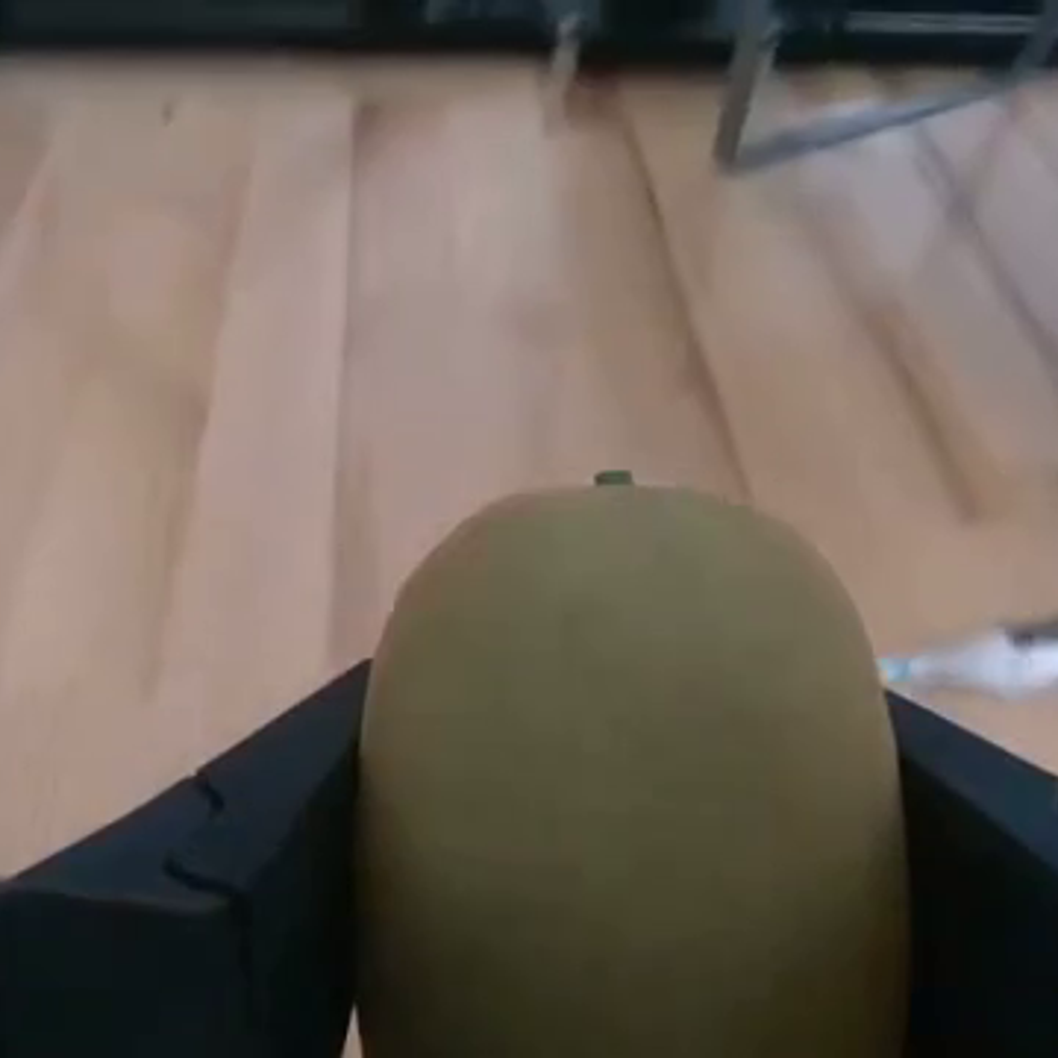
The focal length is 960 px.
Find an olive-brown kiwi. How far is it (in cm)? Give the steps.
Pixel: (630, 768)
Edges: (360, 764), (897, 764)
Span in pixels = 897 − 360 = 537 px
Real span ≈ 4.5 cm
Distance = focal length × real span ÷ span in pixels = 960 × 4.5 ÷ 537 = 8.0 cm
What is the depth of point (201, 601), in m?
0.28
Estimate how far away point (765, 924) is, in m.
0.07
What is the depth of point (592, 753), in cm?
7.4
